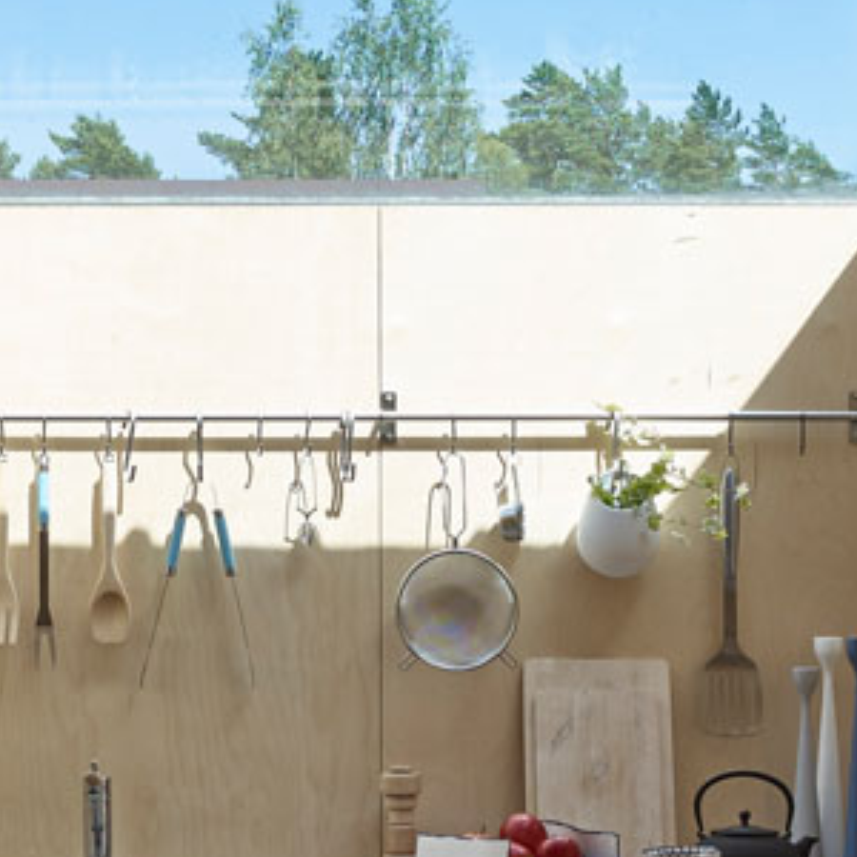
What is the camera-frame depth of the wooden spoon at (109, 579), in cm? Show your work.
Opposite edges: (111, 468), (111, 648)
Physical span across the line of sight: about 30.3 cm
Span in the image = 648 - 468 = 180 px
Focal length: about 2850 px
Depth = focal length * physical span / span in the image = 2850 * 30.3 / 180 = 479.8 cm
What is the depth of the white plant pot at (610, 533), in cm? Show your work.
Opposite edges: (614, 505), (614, 581)
Physical span across the line of sight: about 12.8 cm
Span in the image = 581 - 505 = 76 px
Depth = focal length * physical span / span in the image = 2850 * 12.8 / 76 = 480.0 cm
